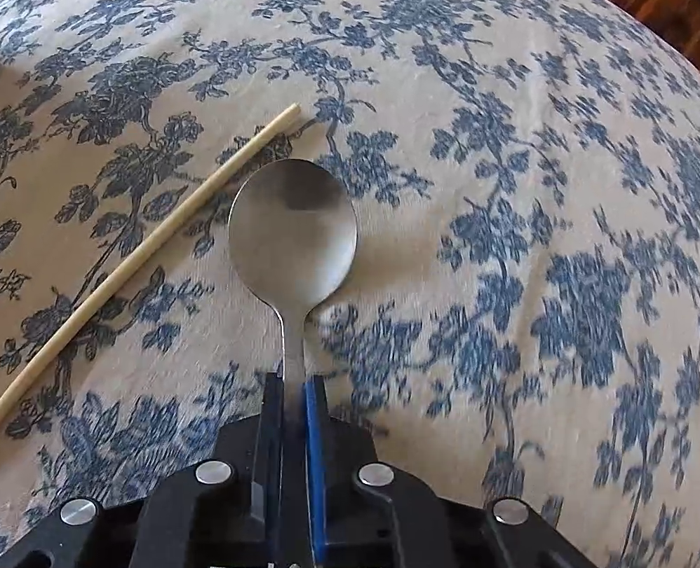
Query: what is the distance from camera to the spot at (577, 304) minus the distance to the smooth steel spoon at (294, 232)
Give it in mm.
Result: 24 mm
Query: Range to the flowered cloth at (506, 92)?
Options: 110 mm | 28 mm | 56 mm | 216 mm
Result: 216 mm
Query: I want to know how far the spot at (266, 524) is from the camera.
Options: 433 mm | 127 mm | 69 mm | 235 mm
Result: 69 mm
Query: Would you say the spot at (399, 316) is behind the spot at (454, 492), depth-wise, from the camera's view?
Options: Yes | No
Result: Yes
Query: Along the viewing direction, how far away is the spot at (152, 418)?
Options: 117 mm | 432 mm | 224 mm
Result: 117 mm
